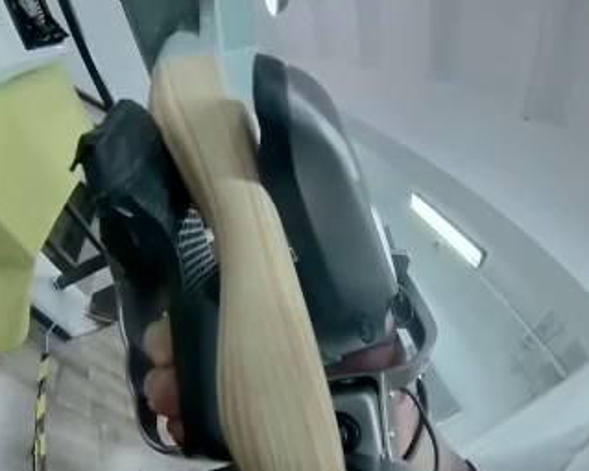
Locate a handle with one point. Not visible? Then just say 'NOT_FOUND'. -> (261, 390)
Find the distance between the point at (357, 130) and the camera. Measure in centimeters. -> 243.3 centimeters
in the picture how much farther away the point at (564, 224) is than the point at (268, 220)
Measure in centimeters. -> 97.3 centimeters
